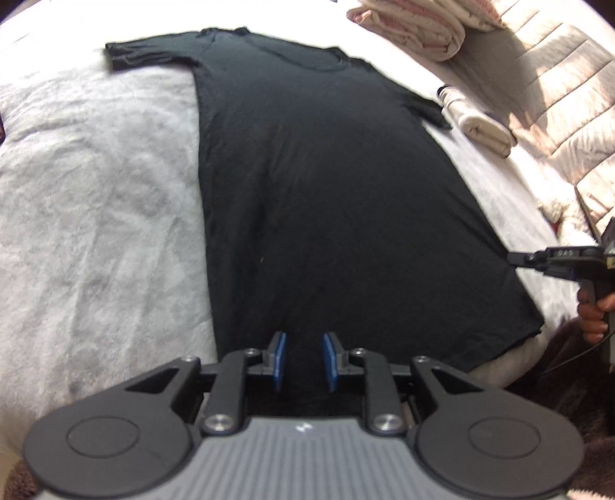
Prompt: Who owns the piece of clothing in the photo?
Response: The photo doesn't show who owns it.

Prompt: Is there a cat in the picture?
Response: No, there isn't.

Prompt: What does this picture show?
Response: A black short-sleeved top is spread out on a pale grey sheet, with a gripper in the foreground, another gripper-like device and part of a hand at the right, and folded or rolled fabric near the far edge.

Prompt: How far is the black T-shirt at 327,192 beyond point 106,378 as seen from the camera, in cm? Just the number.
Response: 11.7

